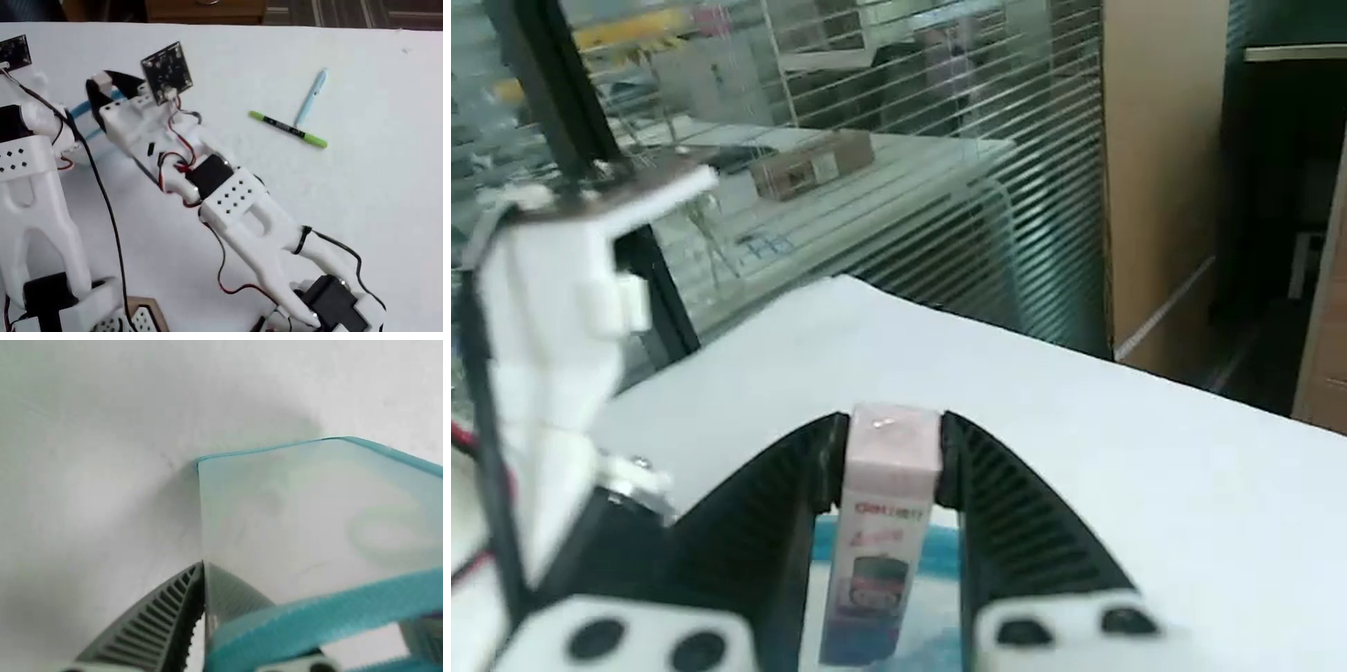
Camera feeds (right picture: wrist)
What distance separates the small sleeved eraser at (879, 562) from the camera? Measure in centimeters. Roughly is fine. 13 cm
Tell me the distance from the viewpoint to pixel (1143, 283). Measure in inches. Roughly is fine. 54 in
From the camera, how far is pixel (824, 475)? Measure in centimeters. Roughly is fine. 12 cm
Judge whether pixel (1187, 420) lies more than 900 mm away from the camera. no
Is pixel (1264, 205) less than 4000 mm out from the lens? yes
